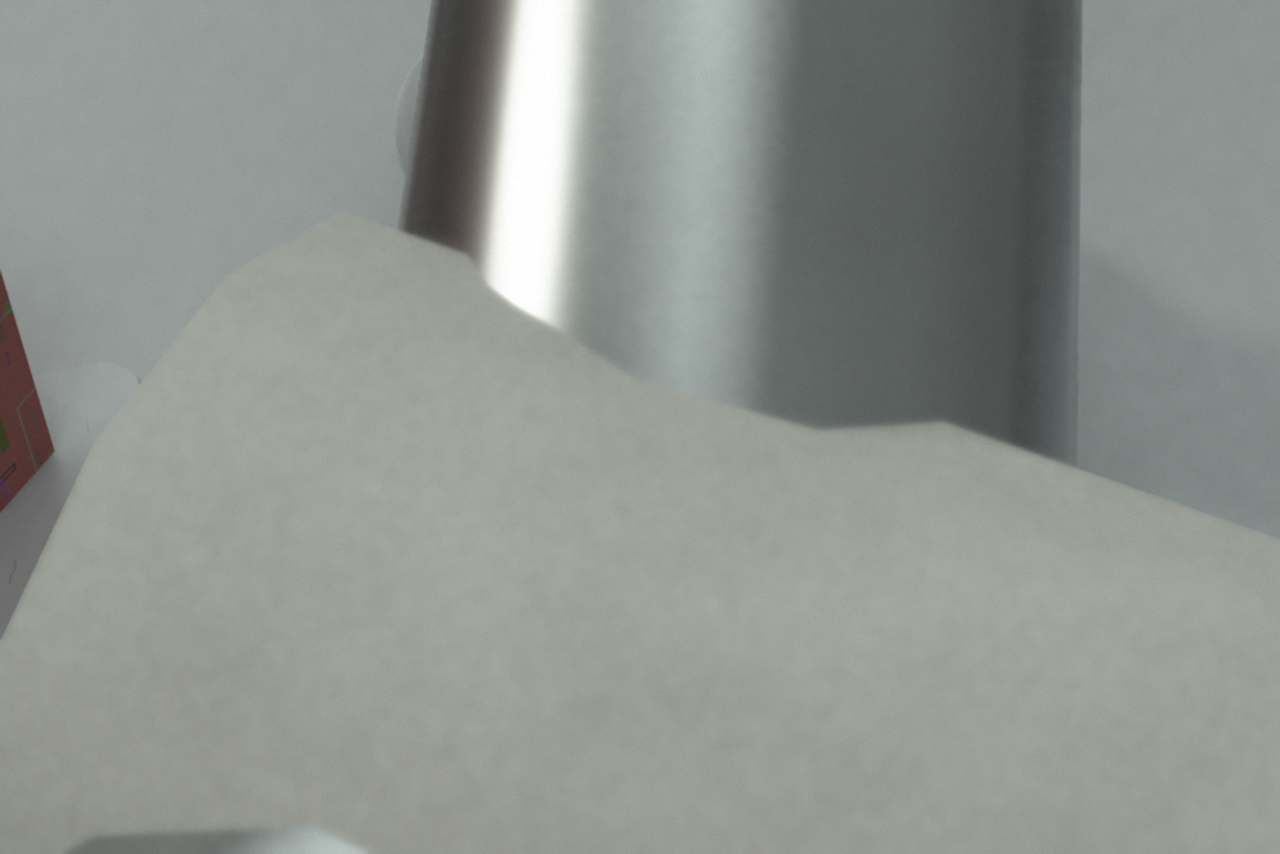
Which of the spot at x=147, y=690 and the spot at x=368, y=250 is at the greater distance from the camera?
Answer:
spot at x=368, y=250
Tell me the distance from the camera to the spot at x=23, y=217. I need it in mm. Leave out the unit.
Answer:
618
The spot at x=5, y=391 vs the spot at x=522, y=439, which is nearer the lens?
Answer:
spot at x=522, y=439
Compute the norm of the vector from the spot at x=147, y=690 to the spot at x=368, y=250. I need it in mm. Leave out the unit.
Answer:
39
